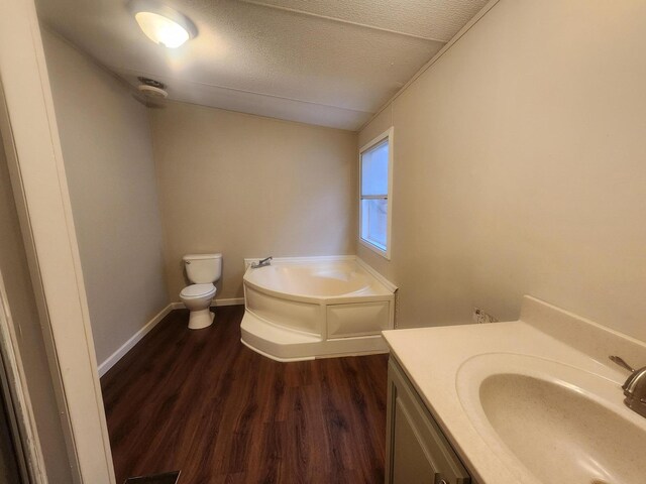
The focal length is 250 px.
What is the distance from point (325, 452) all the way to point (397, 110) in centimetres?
239

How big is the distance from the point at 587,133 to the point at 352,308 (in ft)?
5.65

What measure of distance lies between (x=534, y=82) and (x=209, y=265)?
306 centimetres

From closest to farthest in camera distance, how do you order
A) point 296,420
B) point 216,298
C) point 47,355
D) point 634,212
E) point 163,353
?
point 47,355
point 634,212
point 296,420
point 163,353
point 216,298

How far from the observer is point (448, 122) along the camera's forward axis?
57.2 inches

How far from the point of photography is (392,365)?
0.90 m

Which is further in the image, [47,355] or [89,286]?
[89,286]

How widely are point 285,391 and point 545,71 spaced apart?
84.8 inches

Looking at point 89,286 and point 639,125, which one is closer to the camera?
point 639,125

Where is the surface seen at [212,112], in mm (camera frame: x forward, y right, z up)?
(2928, -1282, 1504)

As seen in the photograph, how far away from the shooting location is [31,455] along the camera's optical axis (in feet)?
1.79

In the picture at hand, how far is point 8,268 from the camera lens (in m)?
0.53

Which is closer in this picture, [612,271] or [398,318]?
[612,271]

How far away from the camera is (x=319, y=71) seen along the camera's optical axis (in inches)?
70.9

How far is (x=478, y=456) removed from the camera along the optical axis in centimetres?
49

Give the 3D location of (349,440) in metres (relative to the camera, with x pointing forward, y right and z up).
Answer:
(1.41, 0.15, -1.11)

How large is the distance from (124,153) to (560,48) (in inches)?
120

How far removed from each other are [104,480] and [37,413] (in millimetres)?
381

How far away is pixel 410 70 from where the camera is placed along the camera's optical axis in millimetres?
1724

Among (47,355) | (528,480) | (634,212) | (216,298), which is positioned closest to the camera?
(528,480)

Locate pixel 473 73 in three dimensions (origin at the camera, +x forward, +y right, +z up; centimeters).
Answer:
(126, 75, 84)

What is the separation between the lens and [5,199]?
52 centimetres

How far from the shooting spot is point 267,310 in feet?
7.94
